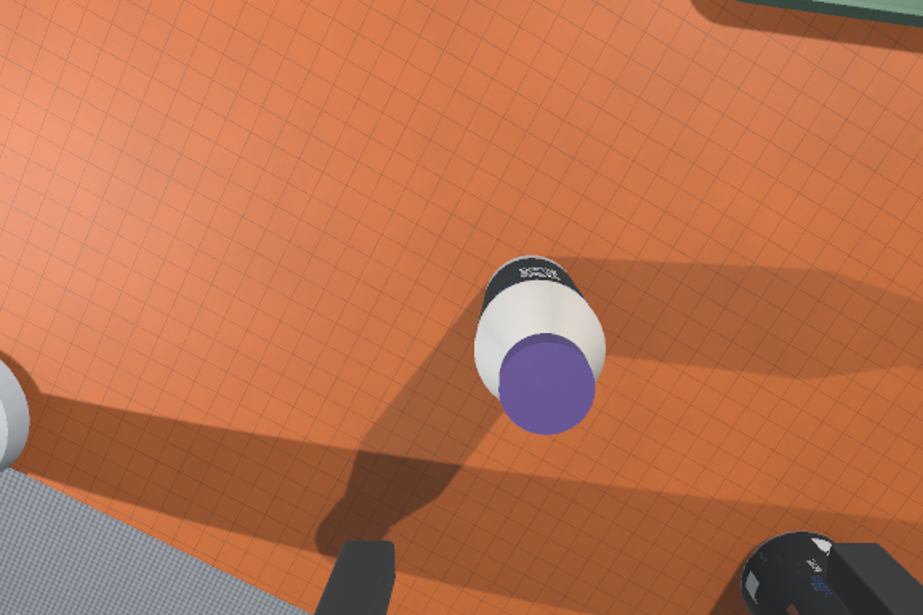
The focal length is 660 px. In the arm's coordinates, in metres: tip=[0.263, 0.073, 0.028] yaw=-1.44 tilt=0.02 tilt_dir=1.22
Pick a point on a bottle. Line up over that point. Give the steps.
Bottle: pixel (544, 361)
Going straight down, the gripper lands at: (570, 411)
Offset right in the image ≈ -0.009 m
Offset up in the image ≈ 0.016 m
Image right, in the arm's axes = (cos(yaw), sin(yaw)) = (cos(-1.44), sin(-1.44)) = (0.130, -0.991)
Image up, in the arm's axes = (-sin(yaw), cos(yaw)) = (0.991, 0.130)
Move = offset right × image right + offset up × image up = -0.009 × (0.130, -0.991) + 0.016 × (0.991, 0.130) = (0.015, 0.011) m
New position = tip + move = (0.263, 0.073) + (0.015, 0.011) = (0.278, 0.084) m
Length of the move = √(0.015² + 0.011²) = 0.019 m
Lined up before moving (within 0.02 m)? 0.019 < 0.02, so yes
